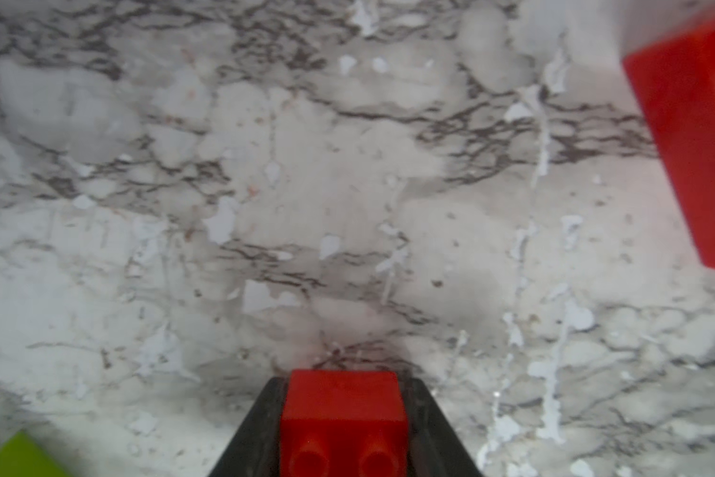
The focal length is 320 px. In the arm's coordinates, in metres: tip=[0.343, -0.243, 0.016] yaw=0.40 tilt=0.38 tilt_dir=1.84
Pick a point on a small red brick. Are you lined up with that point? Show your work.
Small red brick: pixel (343, 428)
Spot straight below the gripper: (341, 390)
Offset right in the image: about 0.000 m
Offset up in the image: about 0.007 m (measured parallel to the ground, though from here the point appears below the landing spot)
Image right, in the arm's axes = (cos(yaw), sin(yaw)) = (cos(0.40), sin(0.40)) = (0.921, 0.389)
Image up, in the arm's axes = (-sin(yaw), cos(yaw)) = (-0.389, 0.921)
Move = offset right * image right + offset up * image up = 0.000 * (0.921, 0.389) + 0.007 * (-0.389, 0.921) = (-0.003, 0.006) m
Target = tip + move = (0.343, -0.243) + (-0.003, 0.006) = (0.340, -0.237) m
Length of the move = sqrt((-0.003)^2 + 0.006^2) = 0.007 m
Lined up (within 0.02 m)? 0.007 < 0.02, so yes
